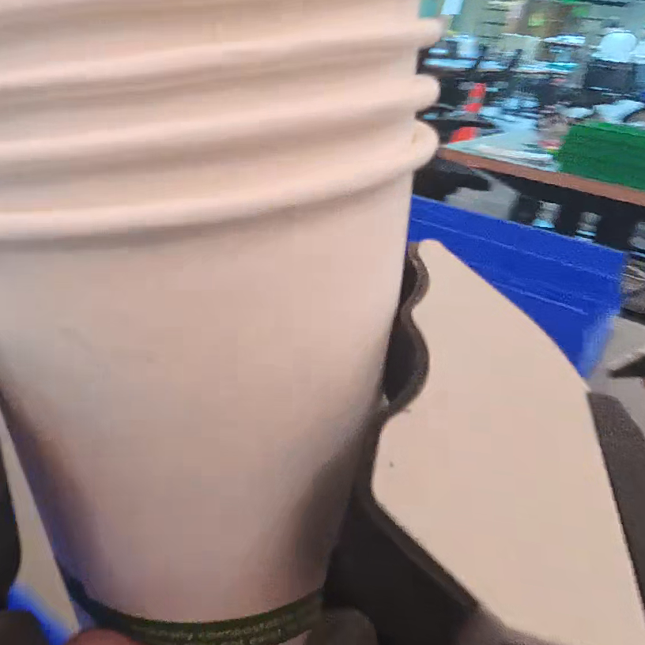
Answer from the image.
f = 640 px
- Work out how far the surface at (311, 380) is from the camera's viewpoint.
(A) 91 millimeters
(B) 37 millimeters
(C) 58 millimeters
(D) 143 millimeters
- A
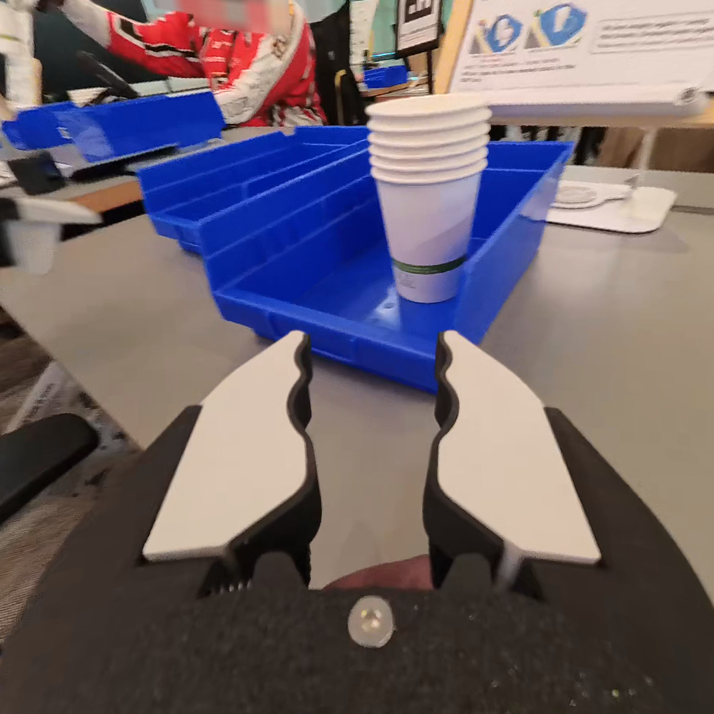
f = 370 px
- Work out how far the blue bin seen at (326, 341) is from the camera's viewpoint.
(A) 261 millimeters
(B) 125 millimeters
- A
